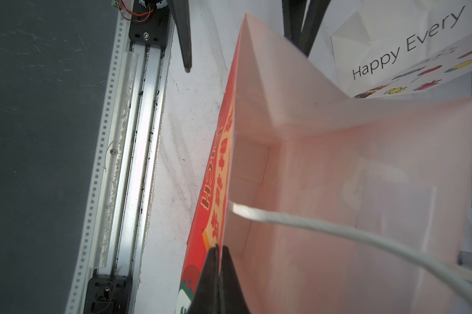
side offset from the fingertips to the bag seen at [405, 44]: right by 0.278 metres
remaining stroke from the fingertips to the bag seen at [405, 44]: 0.244 metres
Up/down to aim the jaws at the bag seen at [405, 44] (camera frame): up
